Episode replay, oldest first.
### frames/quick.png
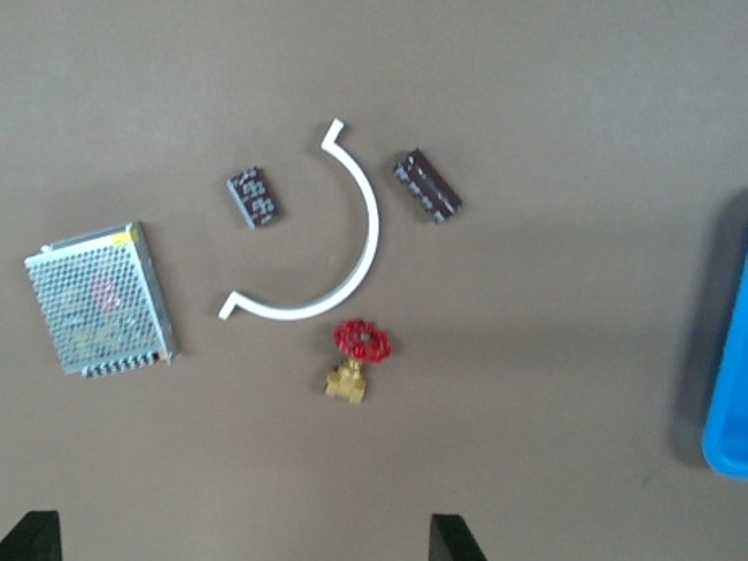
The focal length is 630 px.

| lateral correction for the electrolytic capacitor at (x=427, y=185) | Right |
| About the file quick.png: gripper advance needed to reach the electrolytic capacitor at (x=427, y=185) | 373 millimeters |
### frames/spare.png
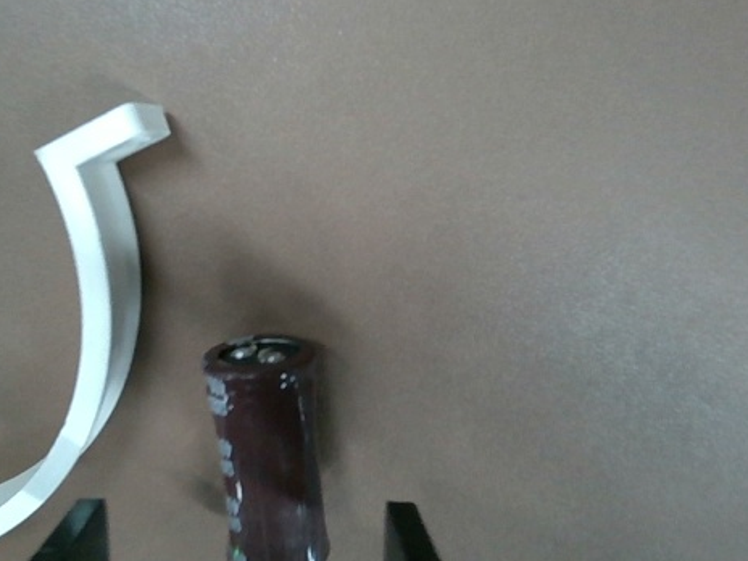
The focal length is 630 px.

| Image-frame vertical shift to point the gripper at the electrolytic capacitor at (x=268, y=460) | Up |
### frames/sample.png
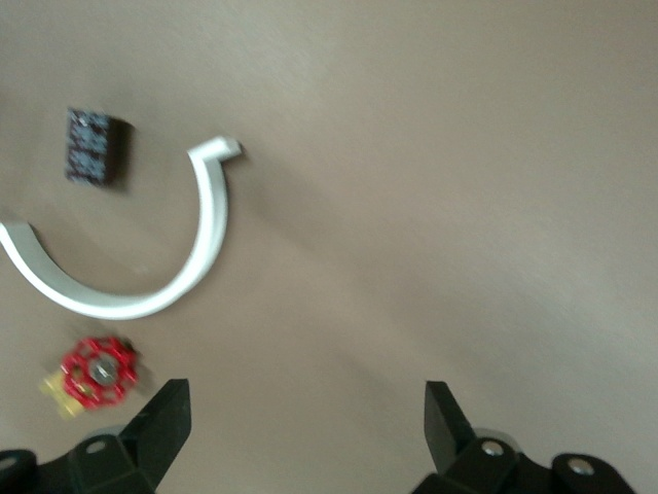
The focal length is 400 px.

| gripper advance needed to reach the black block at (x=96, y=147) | 101 millimeters |
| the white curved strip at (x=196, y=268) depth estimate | 267 millimeters |
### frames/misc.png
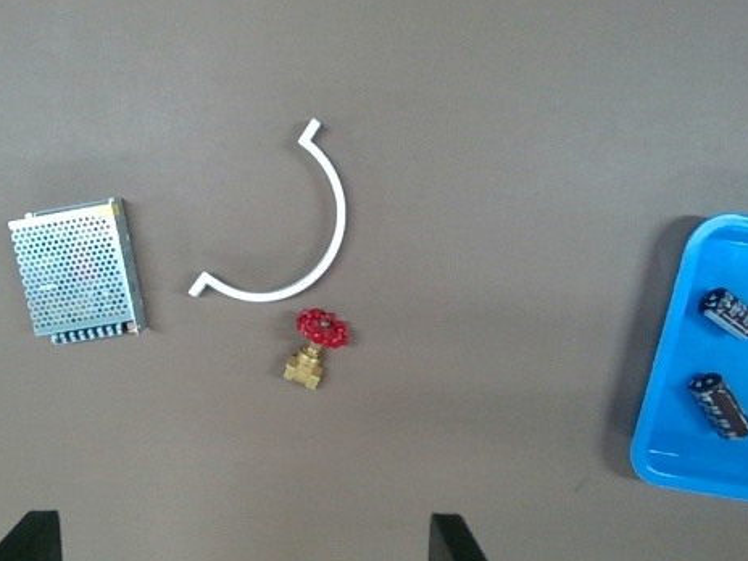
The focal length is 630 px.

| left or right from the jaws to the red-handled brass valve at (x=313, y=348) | Right |
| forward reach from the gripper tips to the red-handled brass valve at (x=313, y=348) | 443 millimeters |
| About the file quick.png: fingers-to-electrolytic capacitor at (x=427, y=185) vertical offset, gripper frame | 135 millimeters up |
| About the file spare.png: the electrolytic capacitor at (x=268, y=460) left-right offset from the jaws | 7 millimeters to the right |
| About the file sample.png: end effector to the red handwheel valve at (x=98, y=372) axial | 113 millimeters |
